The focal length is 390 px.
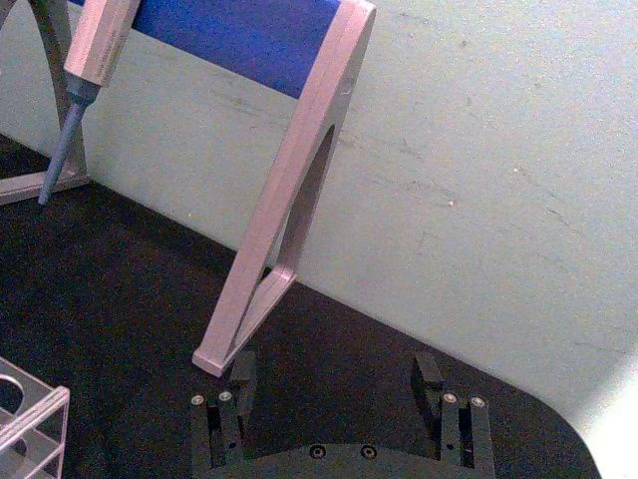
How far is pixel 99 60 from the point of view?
26.6 centimetres

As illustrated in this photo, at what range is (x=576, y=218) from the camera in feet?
1.184

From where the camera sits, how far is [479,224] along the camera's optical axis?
1.269ft

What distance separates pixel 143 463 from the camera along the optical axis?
0.232 m

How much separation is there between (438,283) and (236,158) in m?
0.258

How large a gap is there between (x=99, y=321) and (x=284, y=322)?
0.529ft

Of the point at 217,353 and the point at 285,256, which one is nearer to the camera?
the point at 217,353

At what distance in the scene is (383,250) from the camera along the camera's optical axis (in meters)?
0.424

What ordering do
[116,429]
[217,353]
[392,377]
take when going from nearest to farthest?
1. [116,429]
2. [217,353]
3. [392,377]

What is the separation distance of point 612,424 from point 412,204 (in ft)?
1.055

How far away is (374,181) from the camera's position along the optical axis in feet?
1.316

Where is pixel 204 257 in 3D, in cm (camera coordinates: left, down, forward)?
(12.3, 2.0, 43.2)

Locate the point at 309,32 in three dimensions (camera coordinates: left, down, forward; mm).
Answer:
(5, -136, 255)

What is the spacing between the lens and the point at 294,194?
0.274m

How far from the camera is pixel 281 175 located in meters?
0.268

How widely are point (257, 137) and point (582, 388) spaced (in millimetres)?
438

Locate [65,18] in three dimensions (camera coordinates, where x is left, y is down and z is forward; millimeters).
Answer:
(233, -205, 360)

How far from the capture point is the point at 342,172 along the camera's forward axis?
40.7 centimetres

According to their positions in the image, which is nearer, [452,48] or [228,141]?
[452,48]

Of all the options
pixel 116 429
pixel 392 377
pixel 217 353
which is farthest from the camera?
pixel 392 377

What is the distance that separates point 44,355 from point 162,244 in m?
0.175

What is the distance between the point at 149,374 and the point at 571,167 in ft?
1.282

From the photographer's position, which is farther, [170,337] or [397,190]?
[397,190]
